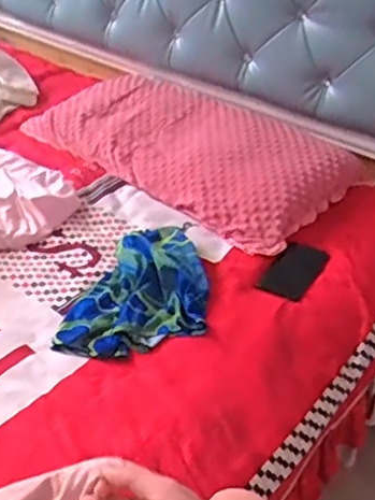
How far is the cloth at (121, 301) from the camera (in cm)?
111.8
